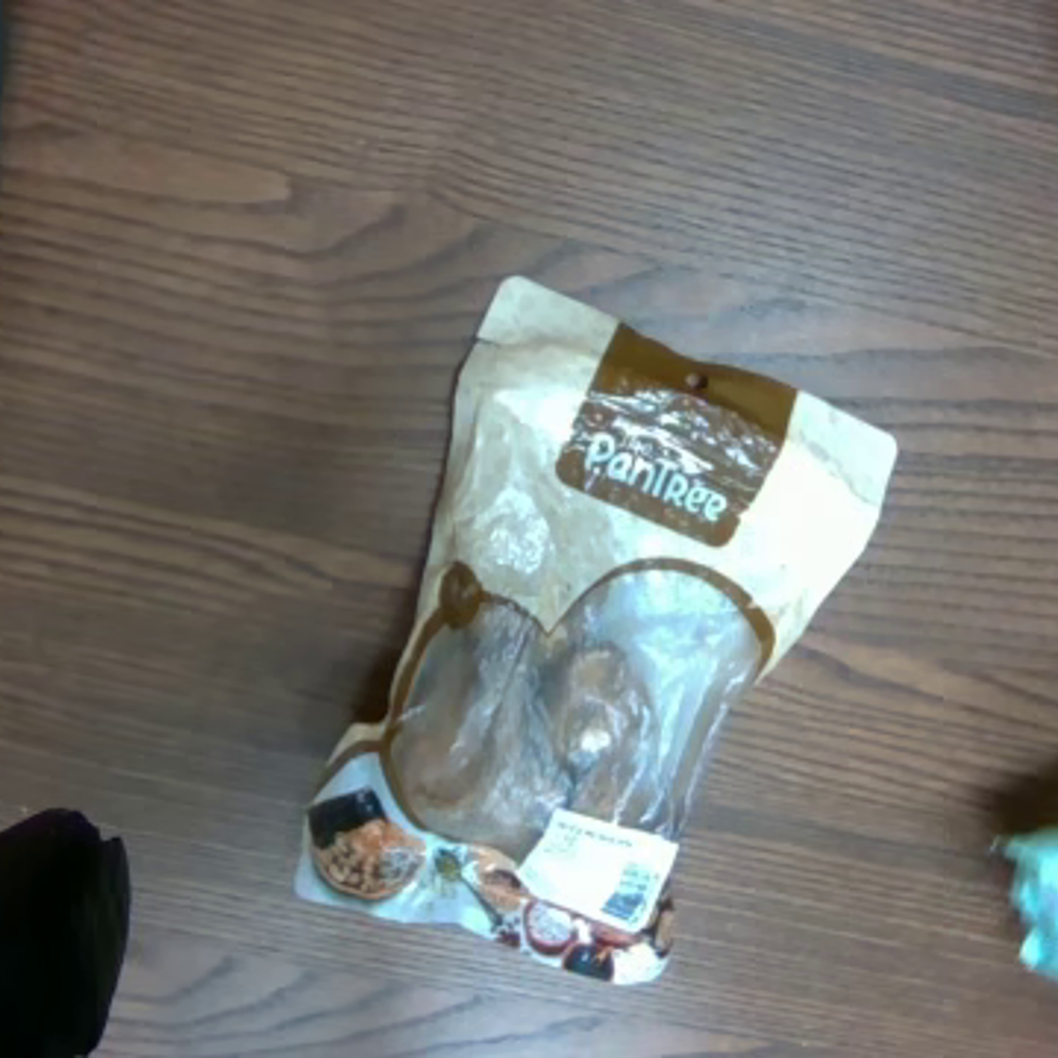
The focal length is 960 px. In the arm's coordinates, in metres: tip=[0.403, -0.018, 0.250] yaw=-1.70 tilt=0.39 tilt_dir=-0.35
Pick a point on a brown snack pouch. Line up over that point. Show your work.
Brown snack pouch: at (662, 486)
Going straight down, the gripper lands at: (506, 577)
Gap right in the picture ≈ 0.054 m
Gap up in the picture ≈ 0.030 m
Picture right, in the arm's axes = (cos(yaw), sin(yaw)) = (cos(-1.70), sin(-1.70)) = (-0.129, -0.992)
Picture up, in the arm's axes = (-sin(yaw), cos(yaw)) = (0.992, -0.129)
Move = gap right * picture right + gap up * picture up = 0.054 * (-0.129, -0.992) + 0.030 * (0.992, -0.129) = (0.023, -0.057) m
Goal = tip + move = (0.403, -0.018) + (0.023, -0.057) = (0.426, -0.075) m
Length of the move = sqrt(0.023^2 + (-0.057)^2) = 0.061 m
Lined up before moving (within 0.02 m)? 0.061 >= 0.02, so no
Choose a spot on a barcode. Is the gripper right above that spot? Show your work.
Barcode: at (621, 909)
Going straight down, the gripper lands at: (506, 577)
Gap right in the picture ≈ 0.040 m
Gap up in the picture ≈ -0.117 m
Picture right, in the arm's axes = (cos(yaw), sin(yaw)) = (cos(-1.70), sin(-1.70)) = (-0.129, -0.992)
Picture up, in the arm's axes = (-sin(yaw), cos(yaw)) = (0.992, -0.129)
Move = gap right * picture right + gap up * picture up = 0.040 * (-0.129, -0.992) + (-0.117) * (0.992, -0.129) = (-0.121, -0.025) m
Goal = tip + move = (0.403, -0.018) + (-0.121, -0.025) = (0.282, -0.043) m
Length of the move = sqrt((-0.121)^2 + (-0.025)^2) = 0.124 m
Lined up (within 0.02 m)? 0.124 >= 0.02, so no
